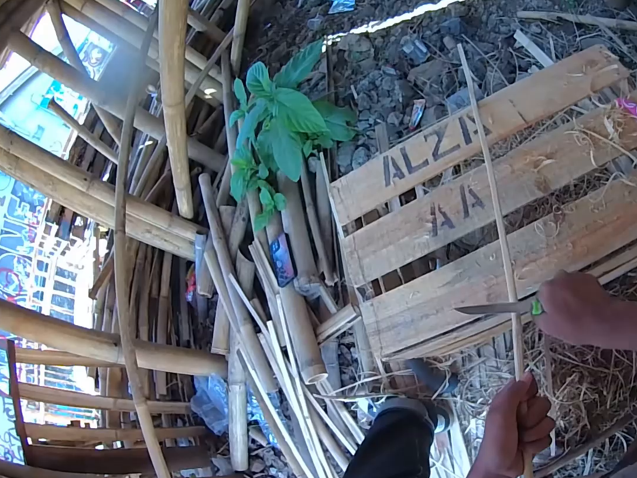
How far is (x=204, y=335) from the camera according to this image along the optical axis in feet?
5.189

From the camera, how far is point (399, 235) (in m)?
0.580

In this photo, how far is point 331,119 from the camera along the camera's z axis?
3.760ft

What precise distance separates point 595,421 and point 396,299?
560 millimetres

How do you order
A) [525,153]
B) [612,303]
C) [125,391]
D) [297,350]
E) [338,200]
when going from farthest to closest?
[125,391]
[297,350]
[338,200]
[525,153]
[612,303]

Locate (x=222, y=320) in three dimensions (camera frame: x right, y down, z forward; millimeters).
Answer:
(-363, 291, 1263)

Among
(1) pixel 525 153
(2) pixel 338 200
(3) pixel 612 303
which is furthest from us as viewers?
(2) pixel 338 200

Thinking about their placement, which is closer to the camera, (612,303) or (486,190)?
(612,303)

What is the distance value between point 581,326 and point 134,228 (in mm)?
1433

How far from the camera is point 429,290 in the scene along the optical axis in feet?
1.715

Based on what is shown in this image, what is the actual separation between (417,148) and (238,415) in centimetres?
112.9

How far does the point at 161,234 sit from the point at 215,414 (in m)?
0.771

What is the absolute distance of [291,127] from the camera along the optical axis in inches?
41.73

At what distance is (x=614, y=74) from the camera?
39.7 centimetres

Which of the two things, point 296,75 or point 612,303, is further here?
point 296,75

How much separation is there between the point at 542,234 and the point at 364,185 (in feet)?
1.084

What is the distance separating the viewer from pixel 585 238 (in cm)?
39.1

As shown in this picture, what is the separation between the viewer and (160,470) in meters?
0.883

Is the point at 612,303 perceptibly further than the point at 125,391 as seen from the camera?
No

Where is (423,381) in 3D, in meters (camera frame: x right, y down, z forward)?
(0.254, 0.370, 0.848)

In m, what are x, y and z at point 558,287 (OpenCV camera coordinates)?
(0.263, 0.057, 0.333)

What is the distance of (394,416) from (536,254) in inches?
16.79

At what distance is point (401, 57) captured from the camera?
51.05 inches
